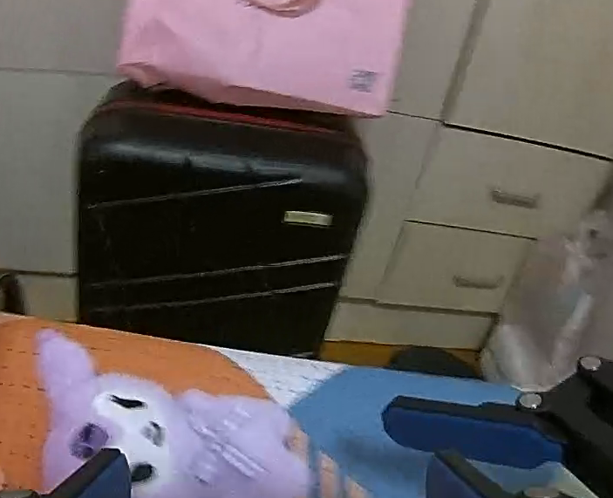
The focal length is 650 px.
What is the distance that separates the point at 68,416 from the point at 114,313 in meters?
0.609

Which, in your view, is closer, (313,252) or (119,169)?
(119,169)

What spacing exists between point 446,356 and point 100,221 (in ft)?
2.464

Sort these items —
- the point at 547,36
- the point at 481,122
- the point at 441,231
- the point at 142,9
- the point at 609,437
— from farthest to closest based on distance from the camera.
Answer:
the point at 441,231
the point at 481,122
the point at 547,36
the point at 142,9
the point at 609,437

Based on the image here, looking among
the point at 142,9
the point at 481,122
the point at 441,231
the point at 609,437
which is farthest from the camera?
the point at 441,231

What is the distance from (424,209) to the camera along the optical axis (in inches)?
41.40

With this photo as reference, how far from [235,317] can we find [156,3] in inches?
15.56

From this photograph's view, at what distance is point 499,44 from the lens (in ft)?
2.879

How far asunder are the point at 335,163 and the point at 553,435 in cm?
60.0

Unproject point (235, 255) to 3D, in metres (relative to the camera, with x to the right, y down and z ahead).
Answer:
(-0.083, 0.007, 0.762)

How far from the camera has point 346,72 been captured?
72.3cm

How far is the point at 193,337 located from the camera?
2.729 feet

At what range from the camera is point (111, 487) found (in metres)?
0.120

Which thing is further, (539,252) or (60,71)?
(539,252)

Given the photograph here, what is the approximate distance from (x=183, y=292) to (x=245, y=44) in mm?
306

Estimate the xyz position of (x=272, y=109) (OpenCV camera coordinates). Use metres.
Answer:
(-0.041, -0.172, 0.789)

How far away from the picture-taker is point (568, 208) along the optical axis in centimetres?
107.7

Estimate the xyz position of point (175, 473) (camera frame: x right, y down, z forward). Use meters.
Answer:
(-0.044, 0.076, 0.209)

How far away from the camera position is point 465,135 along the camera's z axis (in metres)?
0.972

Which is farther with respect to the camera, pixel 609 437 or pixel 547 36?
pixel 547 36

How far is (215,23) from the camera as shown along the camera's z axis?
0.692 meters

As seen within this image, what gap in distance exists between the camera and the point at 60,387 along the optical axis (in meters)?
0.224

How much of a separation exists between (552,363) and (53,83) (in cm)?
91.0
